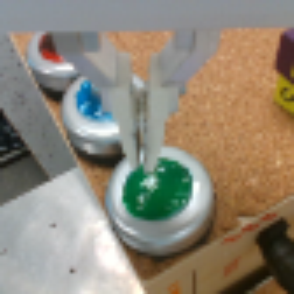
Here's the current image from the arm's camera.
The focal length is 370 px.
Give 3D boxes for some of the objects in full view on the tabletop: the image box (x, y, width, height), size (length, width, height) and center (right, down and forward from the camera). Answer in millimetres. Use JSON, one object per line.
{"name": "silver bowl with green pushpins", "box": [105, 147, 109, 109], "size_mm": [66, 60, 43], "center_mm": [9, 38, 235]}

